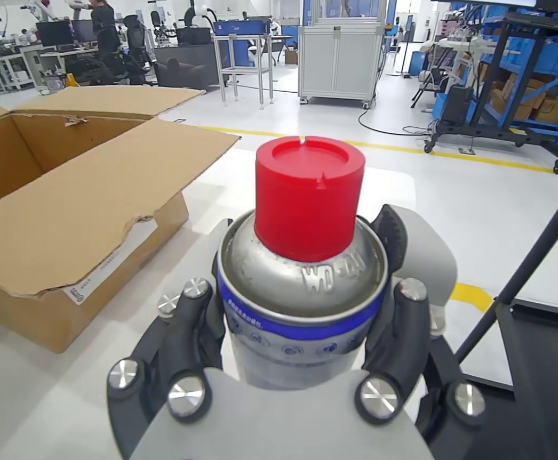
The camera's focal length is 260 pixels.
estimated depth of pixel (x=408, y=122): 266.5 cm.
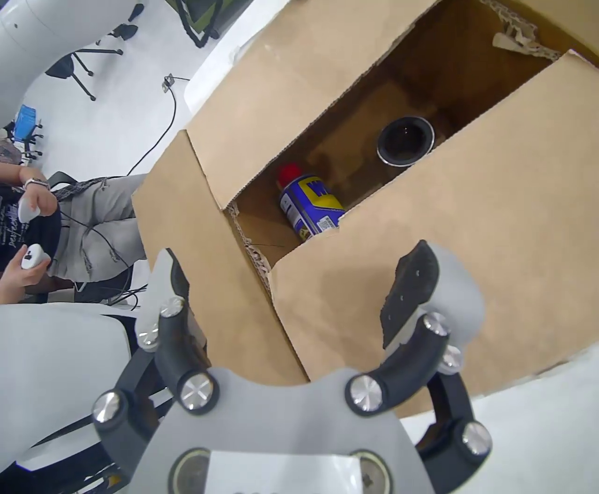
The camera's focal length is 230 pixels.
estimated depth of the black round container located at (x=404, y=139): 21.7 cm.
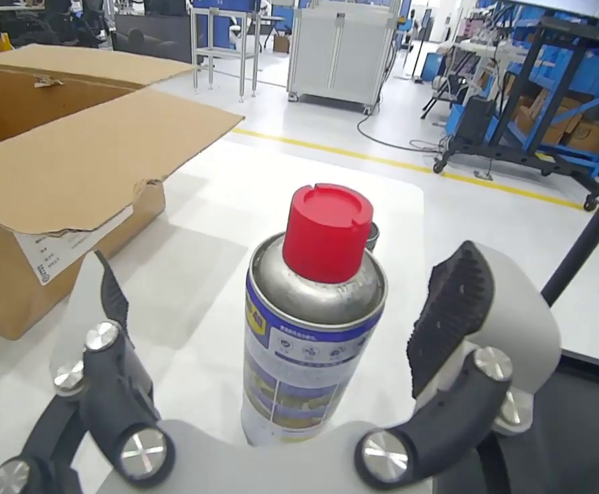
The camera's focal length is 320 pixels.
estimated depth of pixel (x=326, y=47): 315.3 cm.
